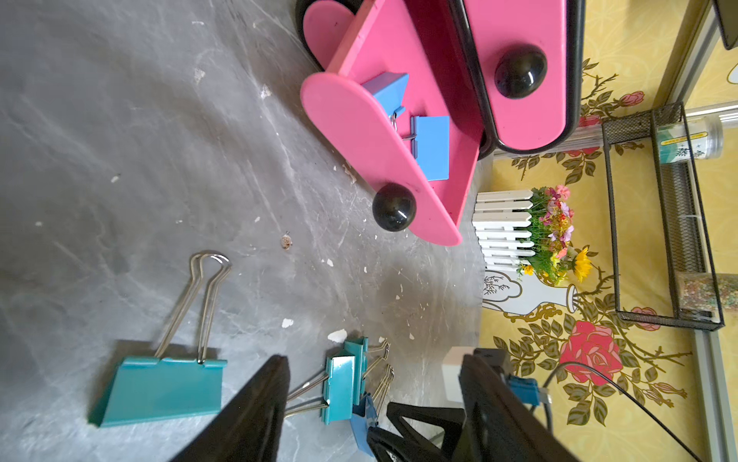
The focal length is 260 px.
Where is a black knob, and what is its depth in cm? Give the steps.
Position in the image: (521, 68)
Endpoints: (499, 61), (542, 81)
Size in pixels = √((542 − 499)² + (81 − 61)²) = 47 px
Real size ≈ 2.9 cm
Distance = focal length × real size ÷ size in pixels = 260 × 2.9 ÷ 47 = 16.0 cm
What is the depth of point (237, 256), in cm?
17.1
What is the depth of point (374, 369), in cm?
29.3
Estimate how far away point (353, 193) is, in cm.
26.6
